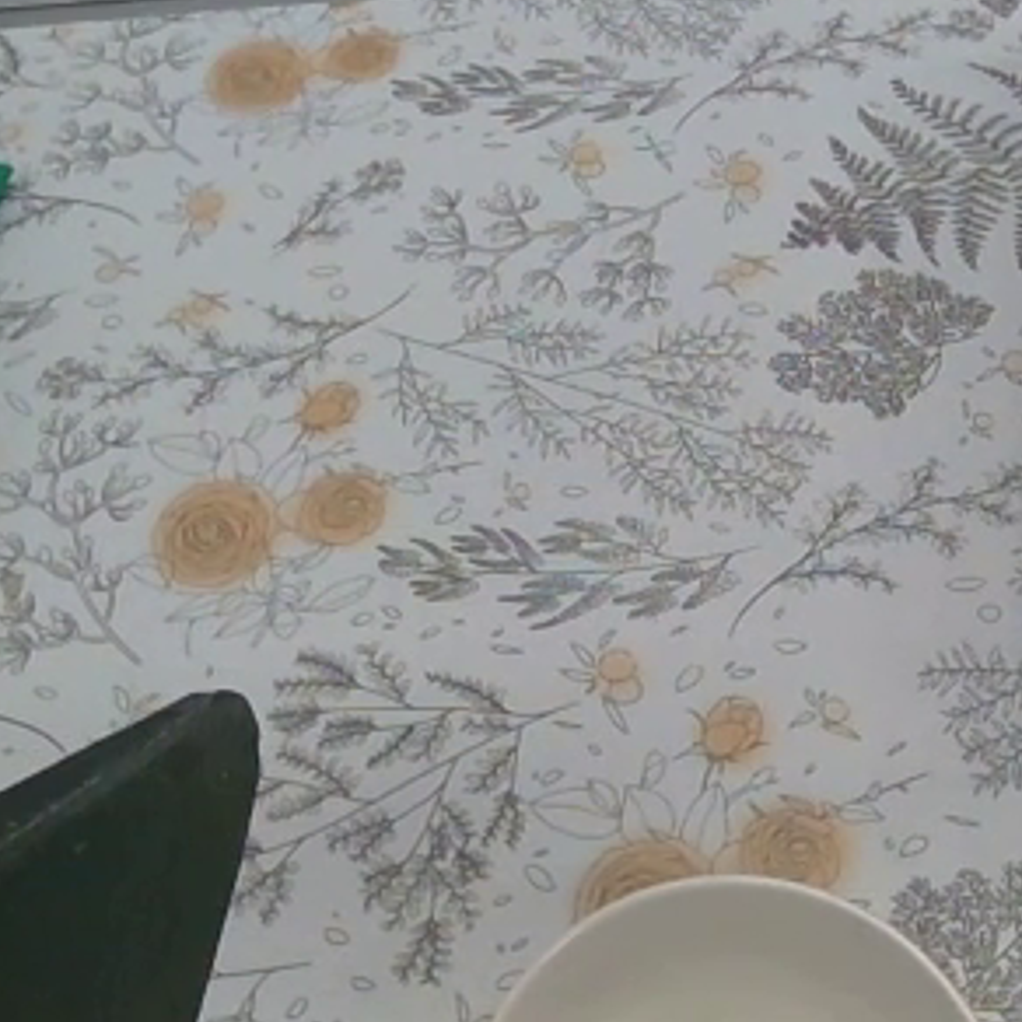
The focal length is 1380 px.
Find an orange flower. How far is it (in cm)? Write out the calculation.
Pixel: (215, 533)
Endpoints: (152, 535), (274, 535)
Size in pixels = 274 - 152 = 122 px
Actual size ≈ 3.9 cm
Depth = focal length × actual size / size in pixels = 1380 × 3.9 / 122 = 44.1 cm
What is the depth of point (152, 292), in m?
0.478
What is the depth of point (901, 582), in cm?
40.7
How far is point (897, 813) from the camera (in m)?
0.375
